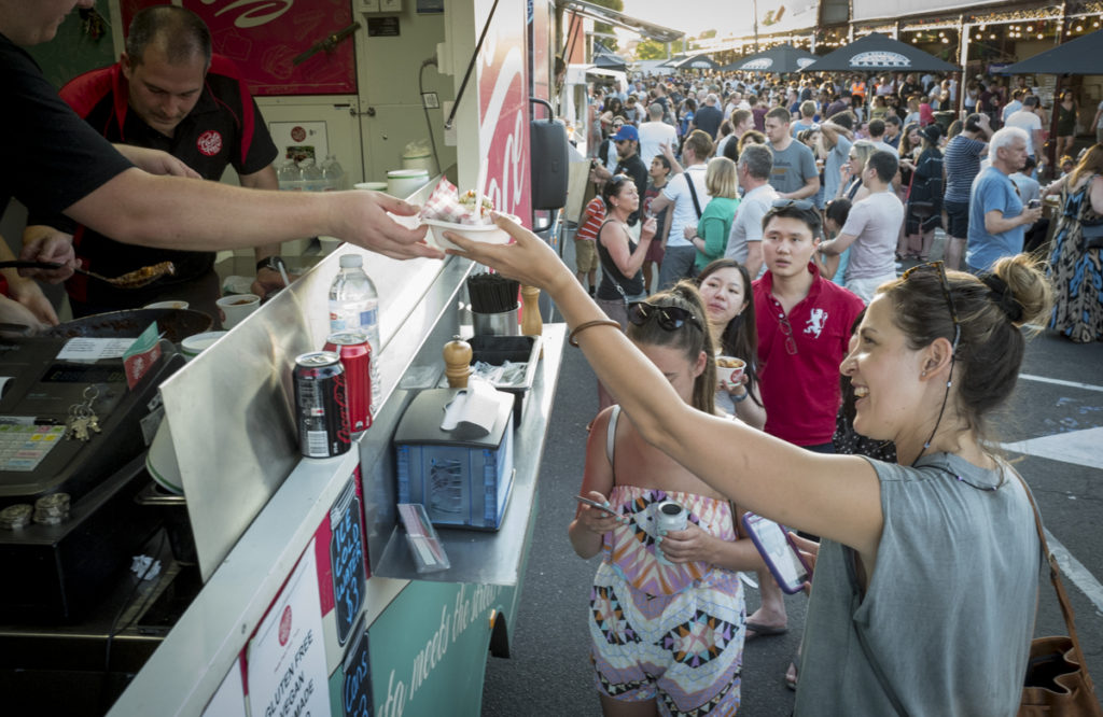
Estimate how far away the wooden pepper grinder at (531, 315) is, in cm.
389.0
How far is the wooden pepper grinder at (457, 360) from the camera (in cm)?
272.3
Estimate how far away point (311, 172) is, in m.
5.281
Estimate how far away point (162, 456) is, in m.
1.545
